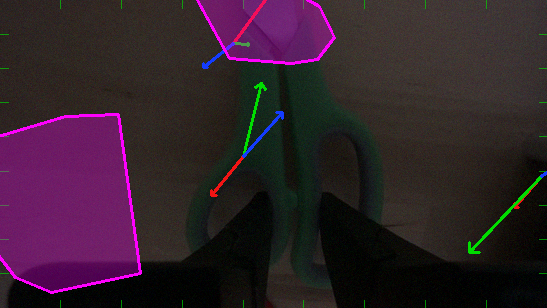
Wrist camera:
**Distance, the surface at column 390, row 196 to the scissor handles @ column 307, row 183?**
roughly 2 inches

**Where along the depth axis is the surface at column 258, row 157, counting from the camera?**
roughly 4 inches

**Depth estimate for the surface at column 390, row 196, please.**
roughly 5 inches

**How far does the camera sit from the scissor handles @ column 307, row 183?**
roughly 4 inches

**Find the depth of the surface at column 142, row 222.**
roughly 5 inches

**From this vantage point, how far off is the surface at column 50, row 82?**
roughly 4 inches

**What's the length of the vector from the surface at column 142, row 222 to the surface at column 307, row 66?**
roughly 4 inches

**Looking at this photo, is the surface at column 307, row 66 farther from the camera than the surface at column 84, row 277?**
yes

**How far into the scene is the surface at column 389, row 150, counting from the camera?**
roughly 5 inches

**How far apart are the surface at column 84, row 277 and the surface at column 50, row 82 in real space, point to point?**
roughly 4 inches

